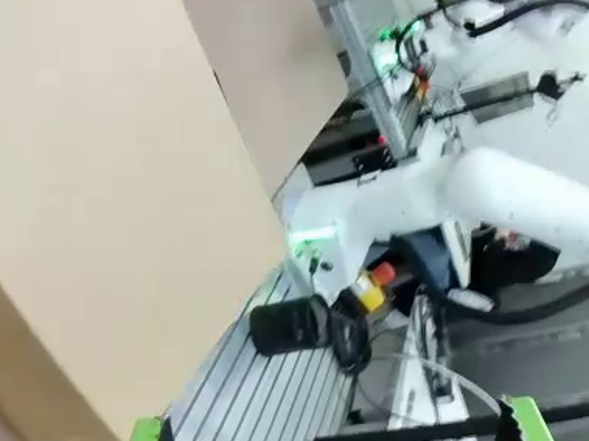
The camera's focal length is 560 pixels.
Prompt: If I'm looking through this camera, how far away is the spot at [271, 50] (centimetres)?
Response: 75.9 centimetres

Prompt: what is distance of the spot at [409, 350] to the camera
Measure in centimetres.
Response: 111.5 centimetres

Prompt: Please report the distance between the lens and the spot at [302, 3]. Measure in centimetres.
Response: 91.3 centimetres

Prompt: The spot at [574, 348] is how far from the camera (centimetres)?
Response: 324.2 centimetres

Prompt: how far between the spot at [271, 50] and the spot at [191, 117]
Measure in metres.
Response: 0.432 metres

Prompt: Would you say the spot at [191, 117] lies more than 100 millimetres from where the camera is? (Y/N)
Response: Y

